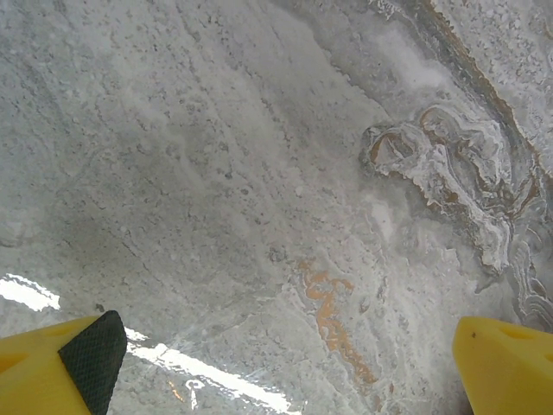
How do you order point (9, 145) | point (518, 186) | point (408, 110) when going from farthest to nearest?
point (518, 186)
point (408, 110)
point (9, 145)

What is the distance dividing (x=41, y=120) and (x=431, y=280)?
0.538ft

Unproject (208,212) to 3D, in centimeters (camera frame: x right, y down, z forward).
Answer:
(-2.6, 0.2, 12.2)

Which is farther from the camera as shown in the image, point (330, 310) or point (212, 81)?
point (330, 310)

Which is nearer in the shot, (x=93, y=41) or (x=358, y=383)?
(x=93, y=41)

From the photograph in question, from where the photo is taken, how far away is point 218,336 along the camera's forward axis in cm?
13.0

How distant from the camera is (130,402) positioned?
12.3 centimetres

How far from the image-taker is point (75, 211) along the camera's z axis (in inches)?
4.29

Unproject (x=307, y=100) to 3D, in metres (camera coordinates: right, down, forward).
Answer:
(0.010, -0.040, 0.126)

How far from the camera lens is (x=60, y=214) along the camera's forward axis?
10.8 centimetres

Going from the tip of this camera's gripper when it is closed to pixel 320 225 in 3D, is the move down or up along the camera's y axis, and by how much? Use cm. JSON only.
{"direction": "up", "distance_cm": 2.8}

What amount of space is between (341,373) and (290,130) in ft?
0.352

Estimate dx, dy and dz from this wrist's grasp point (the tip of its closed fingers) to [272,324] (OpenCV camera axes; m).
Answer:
(-0.005, 0.012, 0.043)

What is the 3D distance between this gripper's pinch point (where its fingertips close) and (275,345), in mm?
49

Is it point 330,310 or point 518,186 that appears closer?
point 330,310

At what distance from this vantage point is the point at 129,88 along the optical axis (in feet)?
0.355

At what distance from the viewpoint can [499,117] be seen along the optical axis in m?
0.154

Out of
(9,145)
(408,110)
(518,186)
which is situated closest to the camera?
(9,145)

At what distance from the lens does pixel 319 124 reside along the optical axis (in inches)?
5.07

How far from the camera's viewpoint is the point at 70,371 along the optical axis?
2.86 inches

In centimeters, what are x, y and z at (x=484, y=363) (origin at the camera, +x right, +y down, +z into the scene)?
(4.8, 3.7, 7.9)

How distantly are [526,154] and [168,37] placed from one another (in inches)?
6.56

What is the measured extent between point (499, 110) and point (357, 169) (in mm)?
77

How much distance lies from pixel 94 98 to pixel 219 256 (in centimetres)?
6.7

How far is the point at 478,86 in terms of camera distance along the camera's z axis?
14.8 cm

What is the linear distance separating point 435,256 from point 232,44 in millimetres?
124

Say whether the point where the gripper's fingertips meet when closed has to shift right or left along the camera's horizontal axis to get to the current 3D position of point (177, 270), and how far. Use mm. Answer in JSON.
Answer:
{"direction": "left", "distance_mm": 38}
